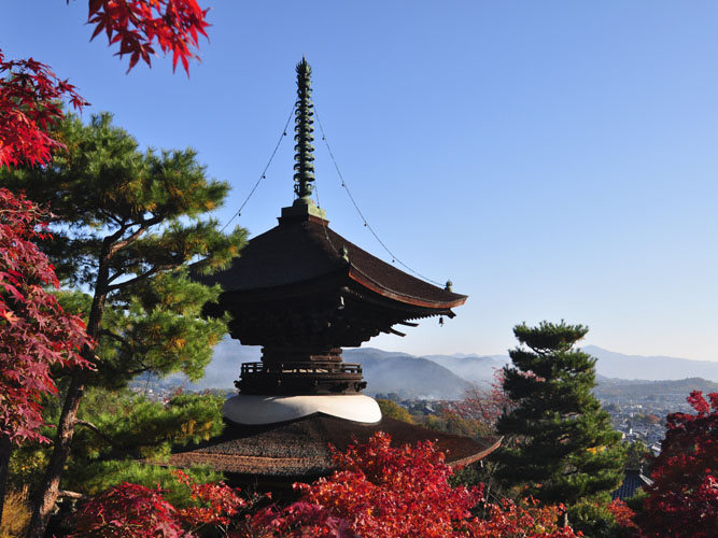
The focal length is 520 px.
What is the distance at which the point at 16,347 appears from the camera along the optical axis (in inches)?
151

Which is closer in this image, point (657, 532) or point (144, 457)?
point (144, 457)

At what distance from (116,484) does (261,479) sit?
202cm

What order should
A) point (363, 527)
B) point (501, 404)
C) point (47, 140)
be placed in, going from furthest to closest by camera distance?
point (501, 404)
point (363, 527)
point (47, 140)

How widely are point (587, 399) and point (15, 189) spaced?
19647mm

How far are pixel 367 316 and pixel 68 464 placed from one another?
16.3 ft

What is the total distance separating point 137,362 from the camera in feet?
19.1

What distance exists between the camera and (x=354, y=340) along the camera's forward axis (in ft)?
30.9

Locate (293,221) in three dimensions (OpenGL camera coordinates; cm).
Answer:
(-134, 97, -1052)

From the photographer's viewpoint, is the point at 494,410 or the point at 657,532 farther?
the point at 494,410

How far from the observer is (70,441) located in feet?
18.7

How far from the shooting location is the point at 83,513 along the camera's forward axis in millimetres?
4278

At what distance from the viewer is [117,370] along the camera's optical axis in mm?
5925

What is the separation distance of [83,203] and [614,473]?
19.5 metres

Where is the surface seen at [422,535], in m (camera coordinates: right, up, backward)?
(0.65, -2.72, -5.32)

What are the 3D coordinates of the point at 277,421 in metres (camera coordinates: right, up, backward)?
(-1.33, -2.48, -8.38)

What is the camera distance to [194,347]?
556 centimetres

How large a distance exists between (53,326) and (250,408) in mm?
4979

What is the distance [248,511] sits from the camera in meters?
7.20

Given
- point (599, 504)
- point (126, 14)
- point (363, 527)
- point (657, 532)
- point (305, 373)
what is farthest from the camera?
point (599, 504)

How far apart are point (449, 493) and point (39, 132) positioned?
18.8 ft

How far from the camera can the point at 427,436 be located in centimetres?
931
